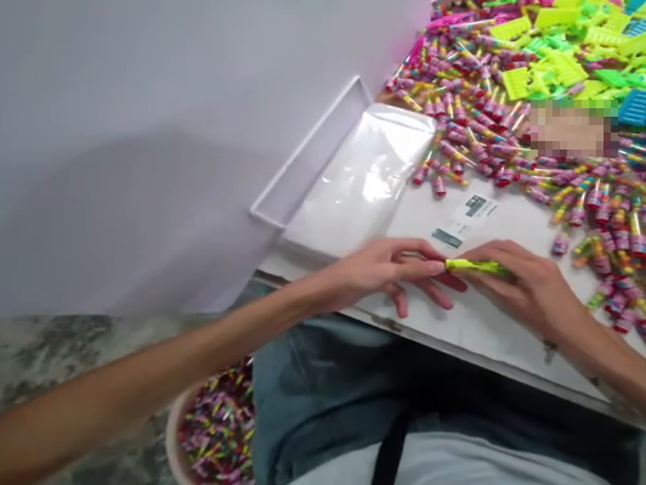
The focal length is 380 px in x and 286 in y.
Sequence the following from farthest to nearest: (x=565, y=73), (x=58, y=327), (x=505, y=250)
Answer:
(x=58, y=327) > (x=565, y=73) > (x=505, y=250)

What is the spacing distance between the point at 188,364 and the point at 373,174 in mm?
277

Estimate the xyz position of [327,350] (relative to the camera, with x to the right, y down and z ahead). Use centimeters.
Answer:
(1.1, 16.5, 51.4)

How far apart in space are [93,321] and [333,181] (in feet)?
3.361

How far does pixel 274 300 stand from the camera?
1.106ft

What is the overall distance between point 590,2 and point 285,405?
0.752 metres

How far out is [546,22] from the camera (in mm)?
390

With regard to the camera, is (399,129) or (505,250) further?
(399,129)

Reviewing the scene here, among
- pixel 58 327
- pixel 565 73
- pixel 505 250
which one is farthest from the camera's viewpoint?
pixel 58 327

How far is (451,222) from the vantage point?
16.54 inches

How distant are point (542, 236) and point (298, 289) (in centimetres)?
26.2

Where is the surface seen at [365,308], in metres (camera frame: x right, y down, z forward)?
(0.048, 0.088, 0.426)

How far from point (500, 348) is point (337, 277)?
0.183 meters

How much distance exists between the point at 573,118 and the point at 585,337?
322 mm

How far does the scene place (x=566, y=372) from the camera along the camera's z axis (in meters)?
0.354

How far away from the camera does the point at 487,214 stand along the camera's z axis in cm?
41.0

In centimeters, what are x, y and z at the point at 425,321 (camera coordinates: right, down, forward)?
(10.7, 10.3, 40.7)

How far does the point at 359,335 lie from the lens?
20.36 inches

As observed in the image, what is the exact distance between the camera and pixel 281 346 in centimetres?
52.1

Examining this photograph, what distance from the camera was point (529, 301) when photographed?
32.9cm

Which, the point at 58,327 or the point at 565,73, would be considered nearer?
the point at 565,73

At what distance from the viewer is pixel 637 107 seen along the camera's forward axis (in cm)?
34.5
